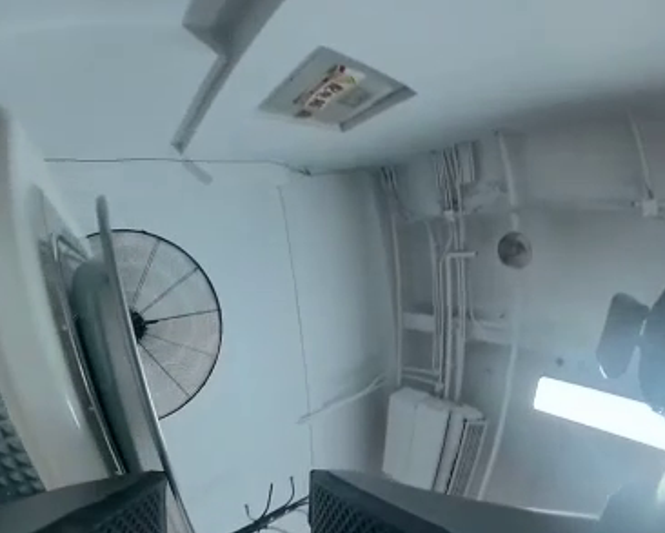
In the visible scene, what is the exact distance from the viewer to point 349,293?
213.6 cm

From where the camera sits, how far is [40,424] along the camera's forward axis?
4.7 centimetres

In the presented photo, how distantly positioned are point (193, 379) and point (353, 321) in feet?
4.641

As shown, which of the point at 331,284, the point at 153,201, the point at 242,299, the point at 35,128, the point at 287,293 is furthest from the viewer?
the point at 331,284

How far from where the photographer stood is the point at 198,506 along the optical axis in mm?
1179

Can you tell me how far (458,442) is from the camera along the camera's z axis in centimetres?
178.2

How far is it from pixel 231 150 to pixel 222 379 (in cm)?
129.5

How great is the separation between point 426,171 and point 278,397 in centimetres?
192.5

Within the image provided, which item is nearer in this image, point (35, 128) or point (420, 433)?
point (35, 128)

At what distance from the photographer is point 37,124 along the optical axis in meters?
0.636

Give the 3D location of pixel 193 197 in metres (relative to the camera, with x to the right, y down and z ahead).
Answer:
(-0.720, -0.405, 1.372)

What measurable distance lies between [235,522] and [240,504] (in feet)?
0.570

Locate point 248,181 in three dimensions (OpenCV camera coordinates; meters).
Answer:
(-0.474, -0.524, 1.599)

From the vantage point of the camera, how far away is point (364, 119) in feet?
4.727

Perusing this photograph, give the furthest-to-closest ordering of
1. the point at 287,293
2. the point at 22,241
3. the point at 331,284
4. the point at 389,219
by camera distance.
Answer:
the point at 389,219 → the point at 331,284 → the point at 287,293 → the point at 22,241

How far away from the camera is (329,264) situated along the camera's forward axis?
2.023 meters

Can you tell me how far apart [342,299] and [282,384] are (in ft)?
2.525

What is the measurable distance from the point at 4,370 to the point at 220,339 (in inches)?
42.61

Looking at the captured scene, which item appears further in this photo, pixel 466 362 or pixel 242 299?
pixel 466 362

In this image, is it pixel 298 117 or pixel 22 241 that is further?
pixel 298 117

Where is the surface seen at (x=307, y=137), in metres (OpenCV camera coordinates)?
(-0.104, -0.705, 1.506)

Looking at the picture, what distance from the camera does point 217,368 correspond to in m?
1.376

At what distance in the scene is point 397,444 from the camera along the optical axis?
6.992ft
